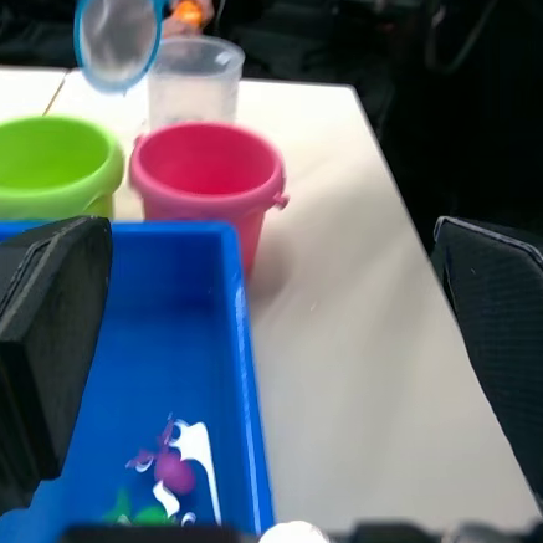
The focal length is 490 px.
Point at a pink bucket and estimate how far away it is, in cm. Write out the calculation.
Position in the image: (195, 170)
Opposite edges: (137, 144), (266, 210)
Size in the image = sqrt((266 - 137)**2 + (210 - 144)**2) = 145 px
Real size ~ 10.6 cm
Depth = focal length * real size / size in the image = 490 * 10.6 / 145 = 35.8 cm
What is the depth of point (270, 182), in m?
0.333
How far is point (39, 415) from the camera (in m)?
0.064
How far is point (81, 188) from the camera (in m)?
0.324
